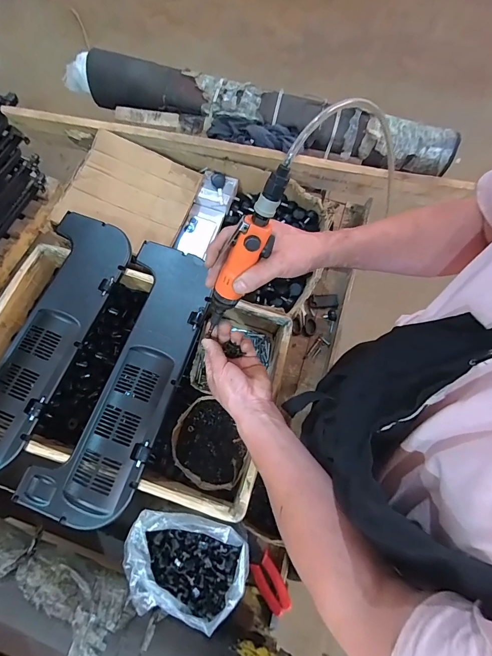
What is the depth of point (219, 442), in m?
0.571
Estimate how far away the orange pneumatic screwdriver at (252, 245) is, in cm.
44.8
